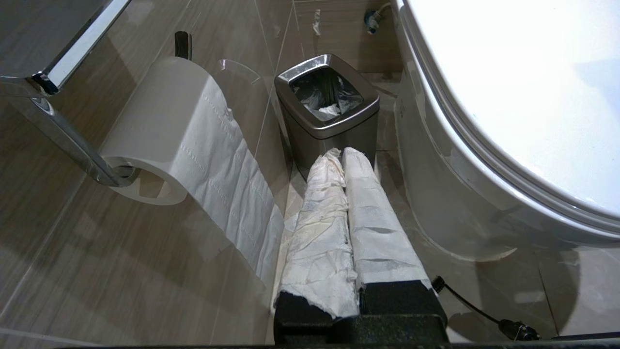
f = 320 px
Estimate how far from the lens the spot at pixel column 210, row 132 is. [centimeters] roughly 25.4 centimeters
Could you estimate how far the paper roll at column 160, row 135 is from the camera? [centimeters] roughly 21.7 centimeters
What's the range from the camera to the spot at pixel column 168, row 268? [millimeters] roughly 361 millimeters
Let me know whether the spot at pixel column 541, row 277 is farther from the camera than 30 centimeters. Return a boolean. true
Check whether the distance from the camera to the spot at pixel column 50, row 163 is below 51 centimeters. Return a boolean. true
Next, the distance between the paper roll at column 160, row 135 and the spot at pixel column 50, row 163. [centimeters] roughly 8.3 centimeters
